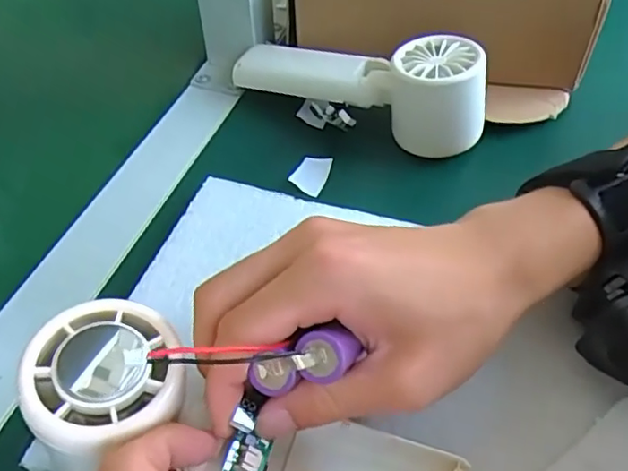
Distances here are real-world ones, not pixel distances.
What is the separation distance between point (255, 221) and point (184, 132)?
107 mm

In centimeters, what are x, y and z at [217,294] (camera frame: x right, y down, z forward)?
(-3.5, 2.1, 21.5)

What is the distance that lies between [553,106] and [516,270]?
22.1 cm

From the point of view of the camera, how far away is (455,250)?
0.22m

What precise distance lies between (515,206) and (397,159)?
134mm

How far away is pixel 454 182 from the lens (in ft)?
1.24

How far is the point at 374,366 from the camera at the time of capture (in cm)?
20.3

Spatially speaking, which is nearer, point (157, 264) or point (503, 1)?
point (157, 264)

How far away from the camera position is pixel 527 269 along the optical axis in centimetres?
22.5

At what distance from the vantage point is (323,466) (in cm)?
23.2

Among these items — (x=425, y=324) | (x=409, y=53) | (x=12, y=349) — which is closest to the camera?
(x=425, y=324)

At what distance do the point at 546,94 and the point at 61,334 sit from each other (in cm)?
34.4

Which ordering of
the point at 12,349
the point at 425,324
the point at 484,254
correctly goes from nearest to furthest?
the point at 425,324
the point at 484,254
the point at 12,349

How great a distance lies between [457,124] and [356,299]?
0.635 ft

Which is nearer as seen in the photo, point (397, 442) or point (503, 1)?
point (397, 442)

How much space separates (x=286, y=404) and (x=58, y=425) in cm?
7.5

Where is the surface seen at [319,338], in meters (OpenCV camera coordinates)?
(0.002, 0.034, 0.198)

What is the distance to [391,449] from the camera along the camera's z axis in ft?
0.76

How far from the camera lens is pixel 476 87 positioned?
339 millimetres

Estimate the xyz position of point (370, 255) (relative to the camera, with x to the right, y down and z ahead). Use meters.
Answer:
(0.019, 0.007, 0.202)

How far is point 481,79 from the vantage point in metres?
0.34

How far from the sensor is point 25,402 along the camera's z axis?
0.20 meters

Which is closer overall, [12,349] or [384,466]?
[384,466]
